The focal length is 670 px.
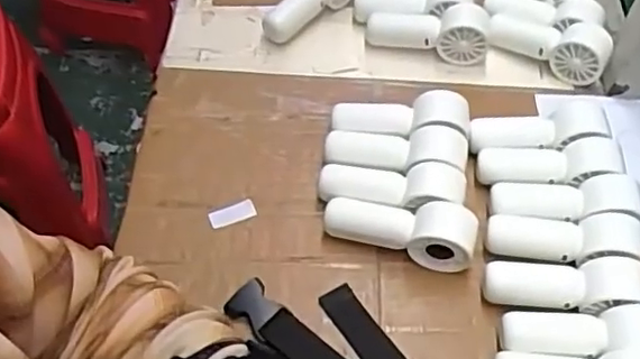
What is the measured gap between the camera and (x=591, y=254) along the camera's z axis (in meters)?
0.469

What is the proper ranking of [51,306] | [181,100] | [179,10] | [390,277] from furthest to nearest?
[179,10] > [181,100] > [390,277] > [51,306]

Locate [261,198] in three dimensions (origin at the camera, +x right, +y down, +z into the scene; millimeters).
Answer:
(-46, 15, 530)

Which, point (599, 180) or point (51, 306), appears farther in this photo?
point (599, 180)

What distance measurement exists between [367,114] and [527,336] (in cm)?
21.4

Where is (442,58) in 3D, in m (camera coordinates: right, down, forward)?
(0.113, -0.111, 0.622)

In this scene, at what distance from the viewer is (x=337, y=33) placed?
0.643 meters

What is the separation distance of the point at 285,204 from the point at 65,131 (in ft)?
2.888

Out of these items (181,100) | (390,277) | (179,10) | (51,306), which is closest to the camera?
(51,306)

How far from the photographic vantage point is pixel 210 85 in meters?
0.602

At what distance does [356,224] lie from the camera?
1.628 feet

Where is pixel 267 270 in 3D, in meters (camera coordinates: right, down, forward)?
(-0.039, 0.068, 0.498)

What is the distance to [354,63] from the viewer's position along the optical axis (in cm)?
62.2

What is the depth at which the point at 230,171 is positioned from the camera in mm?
542

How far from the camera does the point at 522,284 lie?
1.543ft

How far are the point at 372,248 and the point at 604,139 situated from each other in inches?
7.77

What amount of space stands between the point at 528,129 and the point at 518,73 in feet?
0.324

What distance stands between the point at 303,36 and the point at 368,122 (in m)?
0.138

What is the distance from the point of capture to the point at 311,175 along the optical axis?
21.38 inches

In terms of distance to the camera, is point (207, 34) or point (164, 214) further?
point (207, 34)

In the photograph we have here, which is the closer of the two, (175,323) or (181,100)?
(175,323)

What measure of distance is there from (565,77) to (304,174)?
0.259 m

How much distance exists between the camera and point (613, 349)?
0.429 metres
